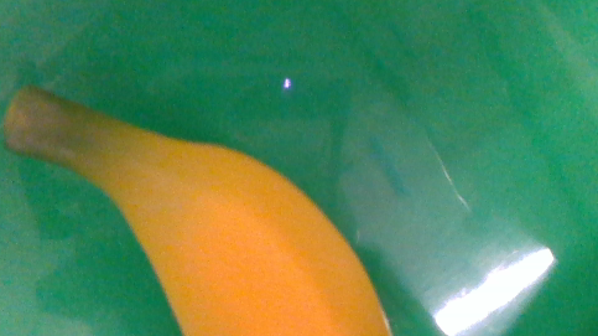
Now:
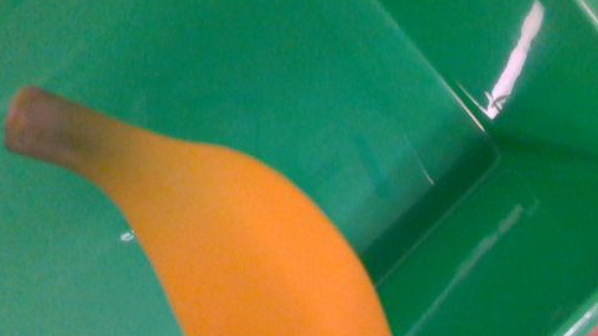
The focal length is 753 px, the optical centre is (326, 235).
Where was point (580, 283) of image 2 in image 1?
out of view
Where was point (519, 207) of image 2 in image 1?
out of view
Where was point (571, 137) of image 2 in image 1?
out of view
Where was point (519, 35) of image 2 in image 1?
out of view
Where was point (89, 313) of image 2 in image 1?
out of view
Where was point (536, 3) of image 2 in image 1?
out of view
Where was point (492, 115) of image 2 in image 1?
out of view
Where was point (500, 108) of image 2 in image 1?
out of view
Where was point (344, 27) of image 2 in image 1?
out of view
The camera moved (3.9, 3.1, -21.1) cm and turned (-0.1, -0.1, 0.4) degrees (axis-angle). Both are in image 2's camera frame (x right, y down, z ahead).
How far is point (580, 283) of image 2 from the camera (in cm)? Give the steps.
Match in image 1: out of view, so can't triangulate
Depth by eye ≈ 30.9 cm
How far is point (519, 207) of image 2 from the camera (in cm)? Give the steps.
Match in image 1: out of view, so can't triangulate
Depth by eye ≈ 37.5 cm
